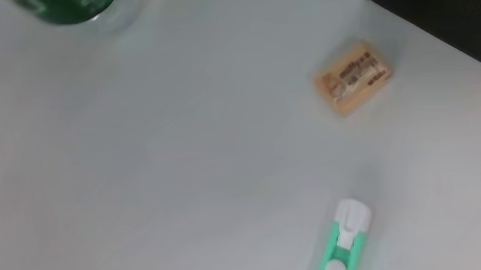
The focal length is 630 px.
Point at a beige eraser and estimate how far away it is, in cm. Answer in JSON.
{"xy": [359, 73], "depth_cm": 29.9}
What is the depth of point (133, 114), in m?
0.326
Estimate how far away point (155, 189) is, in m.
0.313
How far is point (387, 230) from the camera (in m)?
0.289
